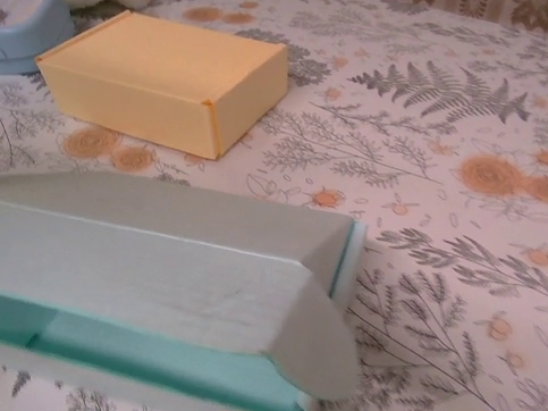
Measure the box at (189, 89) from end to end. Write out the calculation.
Real size ≈ 16.9 cm
Edges: (39, 56), (271, 107)
Apparent size = sqrt((271 - 39)^2 + (107 - 56)^2) = 238 px
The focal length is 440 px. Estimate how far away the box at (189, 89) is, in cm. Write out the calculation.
Depth = focal length * real size / apparent size = 440 * 16.9 / 238 = 31.2 cm
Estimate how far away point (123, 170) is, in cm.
30.4
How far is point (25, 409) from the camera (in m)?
0.196
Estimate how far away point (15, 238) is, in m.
0.122
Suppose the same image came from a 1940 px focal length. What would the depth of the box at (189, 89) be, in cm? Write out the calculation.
Depth = focal length * real size / apparent size = 1940 * 16.9 / 238 = 137.8 cm
